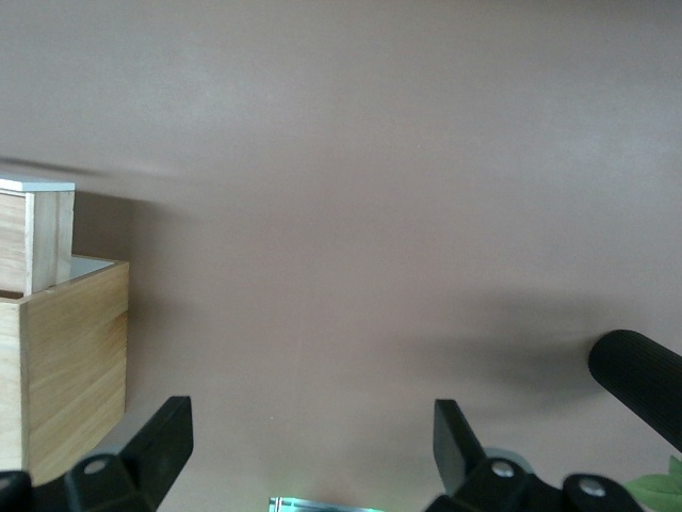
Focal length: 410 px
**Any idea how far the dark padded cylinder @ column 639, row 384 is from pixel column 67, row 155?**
A straight line from the dark padded cylinder @ column 639, row 384 to pixel column 67, row 155 would be 822 mm long.

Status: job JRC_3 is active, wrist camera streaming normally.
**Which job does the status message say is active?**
The active job is JRC_3.

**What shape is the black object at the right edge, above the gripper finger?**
It is a cylinder with a rounded end.

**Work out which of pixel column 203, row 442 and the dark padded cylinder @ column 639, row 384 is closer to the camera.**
Between pixel column 203, row 442 and the dark padded cylinder @ column 639, row 384, the one that comes first in depth is the dark padded cylinder @ column 639, row 384.

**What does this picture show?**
A robot gripper's two black fingers reach over a plain greyish surface, with light wooden box-like furniture at the left and a black cylindrical object and a bit of green leaf at the right.

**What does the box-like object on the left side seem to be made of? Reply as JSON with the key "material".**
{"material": "wood"}

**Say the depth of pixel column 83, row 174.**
In this image, the depth of pixel column 83, row 174 is roughly 583 mm.

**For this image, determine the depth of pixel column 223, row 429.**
The estimated depth of pixel column 223, row 429 from the camera is 662 mm.

